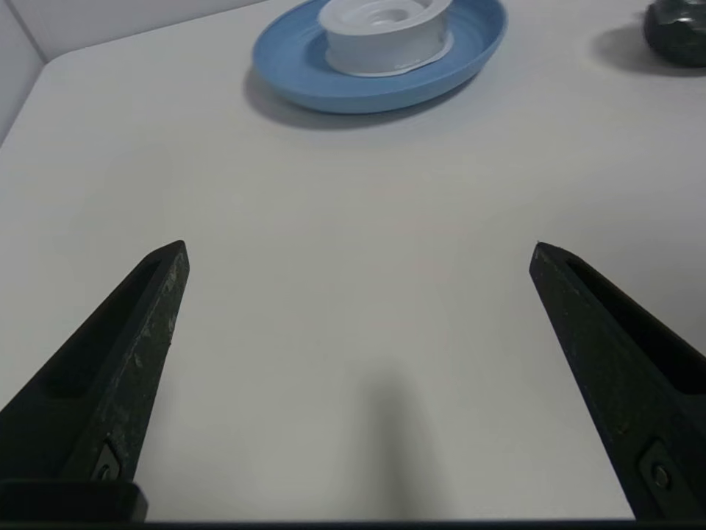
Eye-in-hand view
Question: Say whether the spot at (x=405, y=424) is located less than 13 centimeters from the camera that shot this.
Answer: no

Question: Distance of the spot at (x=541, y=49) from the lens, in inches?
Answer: 14.3 inches

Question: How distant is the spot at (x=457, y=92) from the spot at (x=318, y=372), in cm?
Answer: 23.2 centimeters

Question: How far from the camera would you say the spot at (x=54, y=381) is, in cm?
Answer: 7.4 centimeters

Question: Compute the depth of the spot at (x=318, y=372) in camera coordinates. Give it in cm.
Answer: 21.2 centimeters

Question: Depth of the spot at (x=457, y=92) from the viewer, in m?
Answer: 0.342 meters

